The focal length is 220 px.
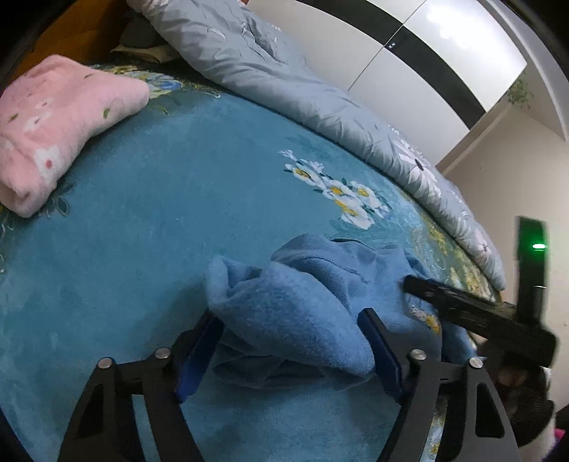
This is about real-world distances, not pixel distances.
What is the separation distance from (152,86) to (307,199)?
40.6 centimetres

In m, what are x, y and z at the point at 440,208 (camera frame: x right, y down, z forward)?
(0.453, -0.125, 0.528)

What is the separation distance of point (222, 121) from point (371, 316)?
14.05 inches

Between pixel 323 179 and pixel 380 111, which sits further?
pixel 380 111

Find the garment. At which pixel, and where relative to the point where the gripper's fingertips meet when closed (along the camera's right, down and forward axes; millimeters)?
(294, 305), offset (3, -14, -51)

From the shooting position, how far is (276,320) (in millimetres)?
79

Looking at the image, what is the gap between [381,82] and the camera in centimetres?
116.1

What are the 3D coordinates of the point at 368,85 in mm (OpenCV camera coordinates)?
(601, -1227, 1204)

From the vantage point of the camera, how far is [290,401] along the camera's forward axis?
13.3cm

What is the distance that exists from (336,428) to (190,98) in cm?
52.4

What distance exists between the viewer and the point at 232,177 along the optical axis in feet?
0.80

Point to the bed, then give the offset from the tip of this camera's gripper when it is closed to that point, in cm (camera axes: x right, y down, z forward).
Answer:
(142, 198), offset (-13.6, -8.3, 3.7)

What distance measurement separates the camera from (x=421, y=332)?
6.08 inches

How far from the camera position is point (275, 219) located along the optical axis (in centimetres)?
23.9

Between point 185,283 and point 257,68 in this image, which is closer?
point 185,283

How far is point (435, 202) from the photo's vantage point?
0.52 metres

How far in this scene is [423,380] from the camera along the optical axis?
0.05 metres

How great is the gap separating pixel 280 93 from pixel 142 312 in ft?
1.62

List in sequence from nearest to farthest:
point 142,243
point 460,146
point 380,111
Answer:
point 142,243 → point 380,111 → point 460,146
